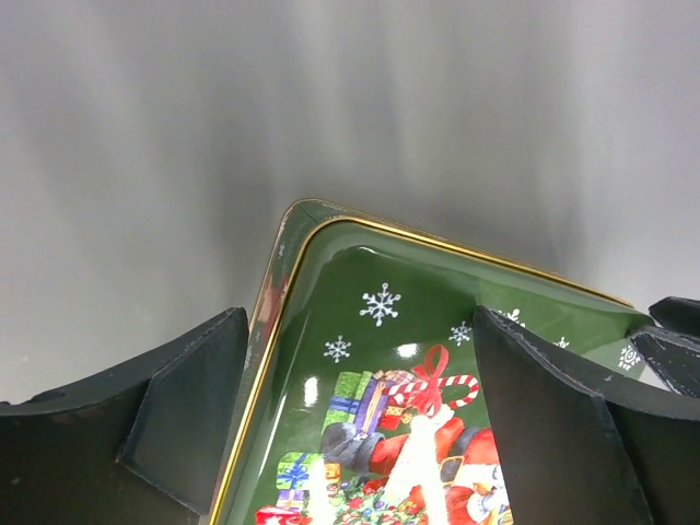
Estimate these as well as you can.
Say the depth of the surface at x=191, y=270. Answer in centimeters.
17.0 cm
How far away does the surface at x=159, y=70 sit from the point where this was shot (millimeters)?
146 mm
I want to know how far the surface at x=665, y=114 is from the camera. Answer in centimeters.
22.1 cm
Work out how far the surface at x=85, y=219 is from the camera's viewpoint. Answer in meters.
0.153 m
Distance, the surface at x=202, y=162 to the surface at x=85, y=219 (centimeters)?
4.6 cm
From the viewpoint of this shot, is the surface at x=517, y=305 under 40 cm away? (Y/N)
Y
